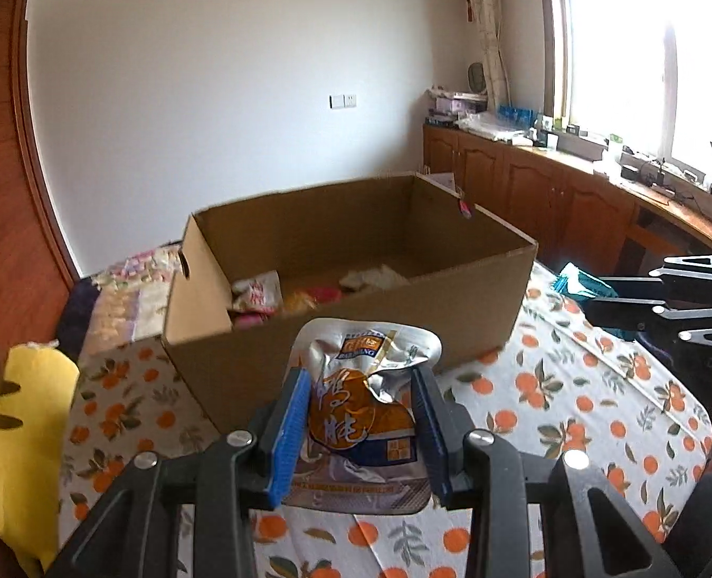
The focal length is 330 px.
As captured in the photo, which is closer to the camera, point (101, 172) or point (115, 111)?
point (115, 111)

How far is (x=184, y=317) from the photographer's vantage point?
0.221m

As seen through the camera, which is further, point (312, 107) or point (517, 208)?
point (312, 107)

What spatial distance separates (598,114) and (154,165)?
102.42 inches

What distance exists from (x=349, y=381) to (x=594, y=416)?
27.8cm

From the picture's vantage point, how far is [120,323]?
70.9 cm

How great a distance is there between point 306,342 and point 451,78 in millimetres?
2474

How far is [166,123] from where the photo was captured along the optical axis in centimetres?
144.4

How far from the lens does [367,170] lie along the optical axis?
6.936ft

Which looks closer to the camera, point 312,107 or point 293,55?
point 293,55

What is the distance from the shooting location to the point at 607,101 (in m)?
1.175

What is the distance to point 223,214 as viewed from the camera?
0.366 meters

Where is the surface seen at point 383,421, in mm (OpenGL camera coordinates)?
(9, -44, -102)

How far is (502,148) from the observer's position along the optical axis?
1.494 meters

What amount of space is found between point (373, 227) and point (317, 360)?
13.54 inches

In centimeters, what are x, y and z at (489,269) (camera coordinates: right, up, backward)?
(10.5, 1.6, -24.0)

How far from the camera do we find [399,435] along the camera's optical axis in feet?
0.324

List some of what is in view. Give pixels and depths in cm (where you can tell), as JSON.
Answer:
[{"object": "teal packet", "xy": [579, 281], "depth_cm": 17.2}, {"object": "open cardboard box", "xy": [246, 357], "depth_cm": 19.9}, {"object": "bed", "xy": [566, 408], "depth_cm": 24.9}, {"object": "yellow plush toy", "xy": [11, 440]}]
